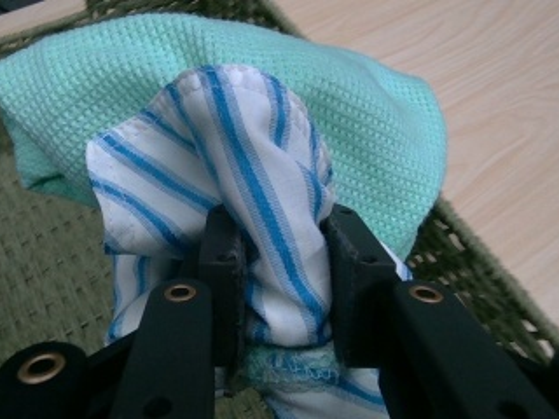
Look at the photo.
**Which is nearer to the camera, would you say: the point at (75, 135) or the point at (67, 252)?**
the point at (75, 135)

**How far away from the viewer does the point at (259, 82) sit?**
8.3 centimeters

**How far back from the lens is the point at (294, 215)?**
8.5 centimeters

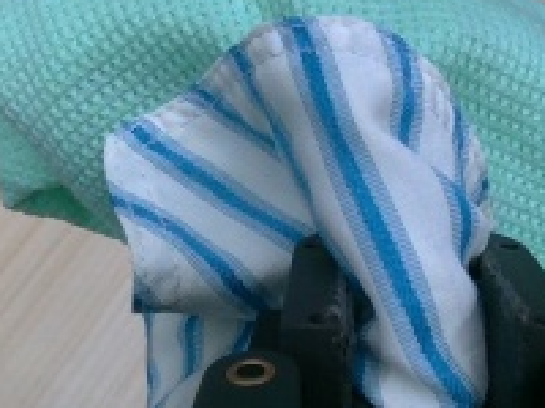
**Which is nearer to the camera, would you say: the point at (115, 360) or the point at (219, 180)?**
the point at (219, 180)

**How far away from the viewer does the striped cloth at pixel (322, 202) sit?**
8.7 centimeters

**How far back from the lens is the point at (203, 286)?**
10.1 centimeters

